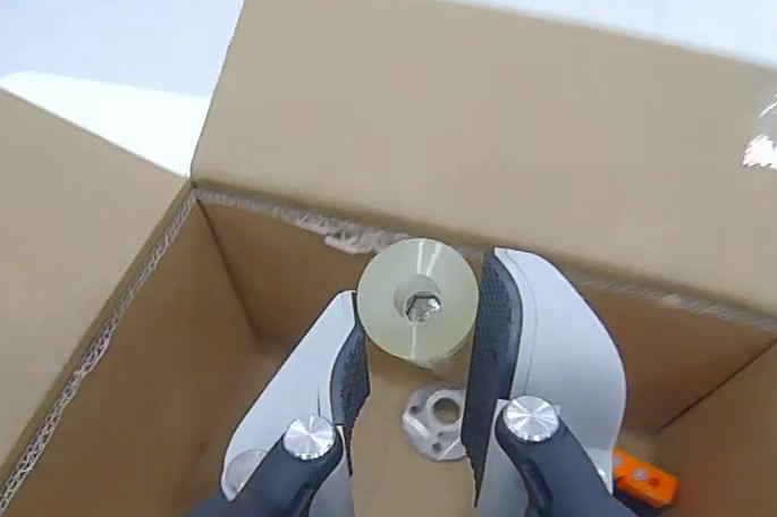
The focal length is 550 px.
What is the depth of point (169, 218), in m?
0.261
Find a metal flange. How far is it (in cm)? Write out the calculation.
Position in the image: (437, 423)
Edge pixels: (433, 384), (433, 460)
Size in the image = 460 - 384 = 76 px
Real size: about 4.9 cm
Depth = focal length * real size / size in the image = 550 * 4.9 / 76 = 35.5 cm
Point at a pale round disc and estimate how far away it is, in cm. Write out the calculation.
Position in the image: (417, 331)
Edge pixels: (394, 356), (441, 243)
Size in the image = sqrt((441 - 394)^2 + (356 - 243)^2) = 122 px
Real size: about 2.7 cm
Depth = focal length * real size / size in the image = 550 * 2.7 / 122 = 12.2 cm
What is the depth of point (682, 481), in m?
0.313
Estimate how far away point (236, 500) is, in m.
0.080
